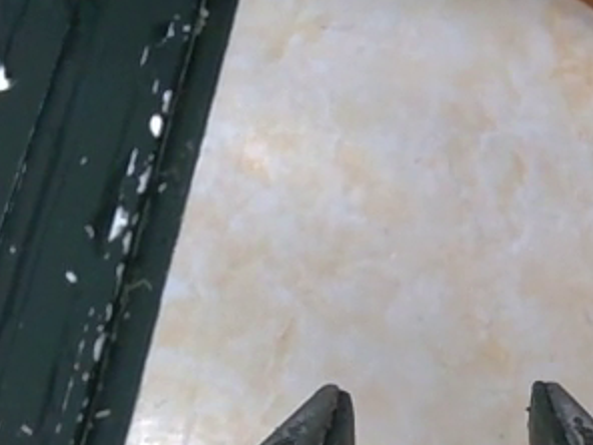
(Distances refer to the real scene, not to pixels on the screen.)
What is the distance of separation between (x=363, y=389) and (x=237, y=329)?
7.2 centimetres

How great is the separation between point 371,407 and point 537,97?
0.219 m

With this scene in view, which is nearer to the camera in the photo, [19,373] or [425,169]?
[19,373]

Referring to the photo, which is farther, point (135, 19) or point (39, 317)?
point (135, 19)

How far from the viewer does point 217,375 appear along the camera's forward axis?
452 mm

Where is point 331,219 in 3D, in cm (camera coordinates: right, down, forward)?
(2.1, -0.1, 48.7)

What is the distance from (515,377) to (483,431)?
0.036m

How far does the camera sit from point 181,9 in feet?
1.736

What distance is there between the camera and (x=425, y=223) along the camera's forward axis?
0.489m

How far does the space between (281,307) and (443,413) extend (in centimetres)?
10.3

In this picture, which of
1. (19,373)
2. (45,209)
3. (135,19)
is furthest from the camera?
(135,19)

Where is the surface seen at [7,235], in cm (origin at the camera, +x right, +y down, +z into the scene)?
(-14.2, 0.8, 47.0)

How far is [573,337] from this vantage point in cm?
46.7

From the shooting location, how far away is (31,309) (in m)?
0.458

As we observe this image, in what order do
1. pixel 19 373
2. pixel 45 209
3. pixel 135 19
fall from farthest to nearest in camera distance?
pixel 135 19
pixel 45 209
pixel 19 373

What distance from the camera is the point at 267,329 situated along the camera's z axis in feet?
1.516

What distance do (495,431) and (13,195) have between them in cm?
27.7

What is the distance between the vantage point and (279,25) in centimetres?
53.1

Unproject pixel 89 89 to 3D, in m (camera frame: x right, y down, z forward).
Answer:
(-0.108, -0.071, 0.504)

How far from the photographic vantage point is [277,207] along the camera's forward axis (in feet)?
1.601

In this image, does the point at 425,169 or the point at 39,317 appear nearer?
the point at 39,317

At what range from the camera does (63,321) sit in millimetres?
457

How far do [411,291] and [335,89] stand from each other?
129mm
